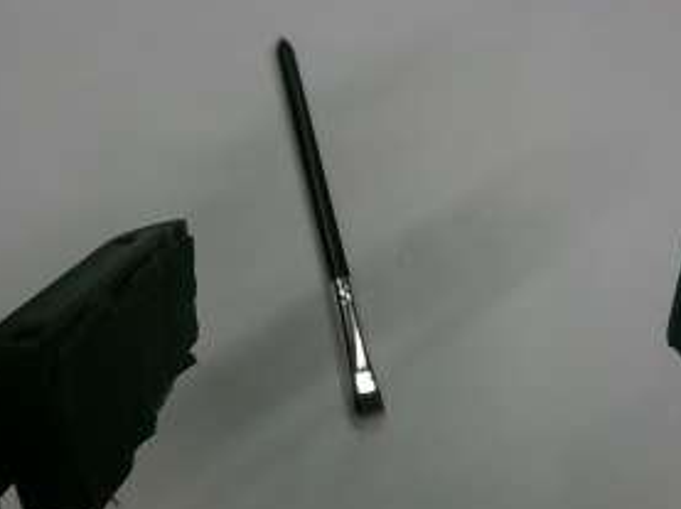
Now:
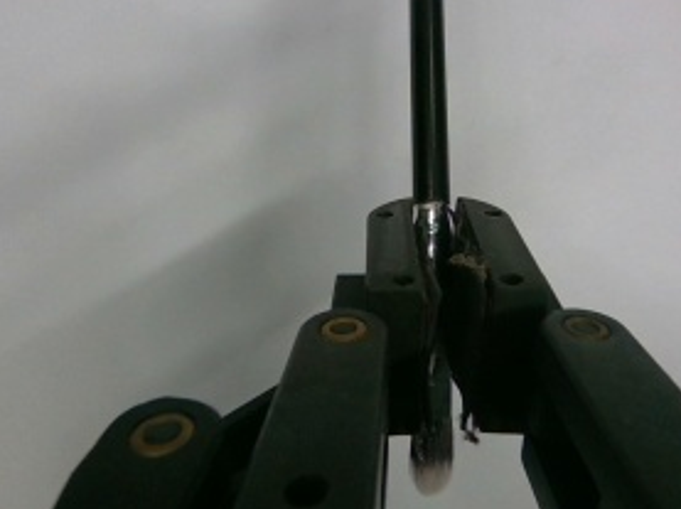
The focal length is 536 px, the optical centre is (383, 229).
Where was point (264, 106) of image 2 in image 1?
[219, 155]
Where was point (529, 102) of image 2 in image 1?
[428, 154]
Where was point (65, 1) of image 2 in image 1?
[69, 75]
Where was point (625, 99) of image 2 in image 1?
[503, 154]
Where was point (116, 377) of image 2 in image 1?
hidden
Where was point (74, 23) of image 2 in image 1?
[75, 91]
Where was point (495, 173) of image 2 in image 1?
[401, 208]
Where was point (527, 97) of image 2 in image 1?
[426, 151]
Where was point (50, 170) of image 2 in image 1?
[45, 200]
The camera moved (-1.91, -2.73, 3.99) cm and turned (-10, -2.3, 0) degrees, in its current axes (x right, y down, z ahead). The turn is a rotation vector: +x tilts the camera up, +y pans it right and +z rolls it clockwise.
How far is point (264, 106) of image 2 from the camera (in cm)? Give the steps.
Same point in image 1: (219, 155)
Lens distortion: small
Corrected for the turn = (219, 155) rotated by (10, 2.3, 0) degrees = (236, 58)
Disparity in y = 58 - 106 = -48 px
Pixels from centre = 58 - 229 = -171 px
Depth = (focal length * move down - pixels from centre * move ahead) / disparity = (536 * (-2.73) - (-171) * 3.99) / (-48) = (-1463.28 - (-682.29)) / (-48) = -780.99 / (-48) = 16.3 cm
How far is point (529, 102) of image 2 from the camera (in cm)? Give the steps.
Same point in image 1: (428, 154)
Lens distortion: small
Corrected for the turn = (428, 154) rotated by (10, 2.3, 0) degrees = (452, 55)
Disparity in x = 452 - 529 = -77 px
Pixels from centre = 452 - 383 = 69 px
Depth = (focal length * move right - pixels from centre * move ahead) / disparity = (536 * (-1.91) - 69 * 3.99) / (-77) = (-1023.76 - 275.31) / (-77) = -1299.07 / (-77) = 16.9 cm
